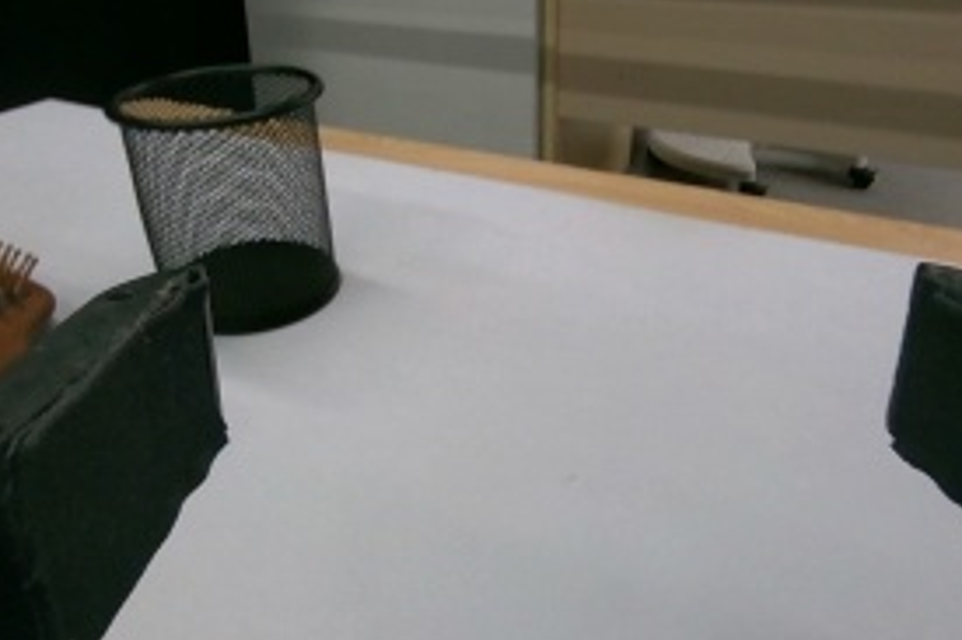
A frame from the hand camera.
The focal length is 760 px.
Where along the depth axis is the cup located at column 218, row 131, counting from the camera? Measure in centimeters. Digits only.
29.2

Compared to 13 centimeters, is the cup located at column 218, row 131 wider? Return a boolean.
False

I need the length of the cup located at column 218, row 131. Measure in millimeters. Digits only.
124

